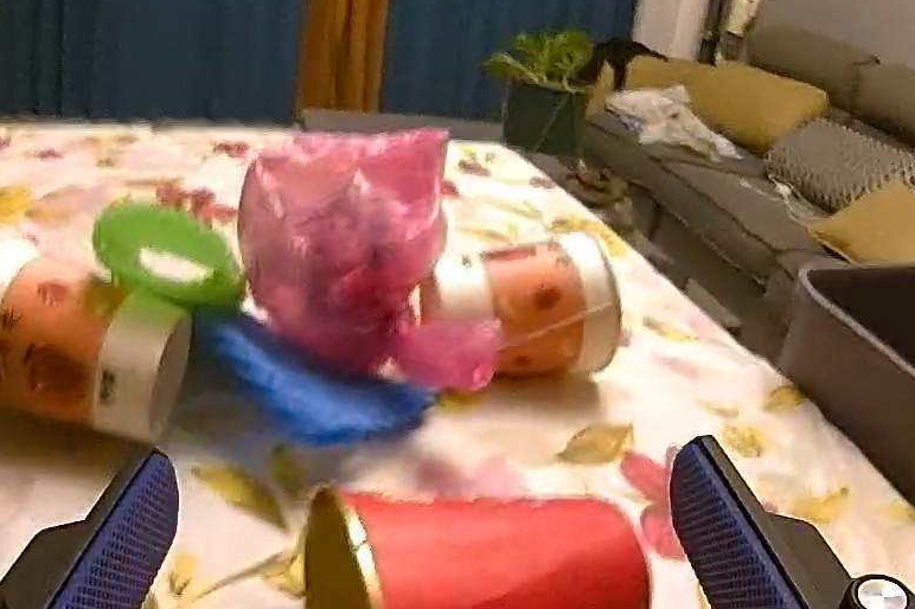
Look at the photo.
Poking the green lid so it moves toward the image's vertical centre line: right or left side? Left.
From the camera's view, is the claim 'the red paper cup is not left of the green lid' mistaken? No.
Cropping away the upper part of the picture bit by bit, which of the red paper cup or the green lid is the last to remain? The red paper cup.
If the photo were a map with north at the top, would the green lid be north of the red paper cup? Yes.
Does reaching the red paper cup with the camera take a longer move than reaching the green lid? No.
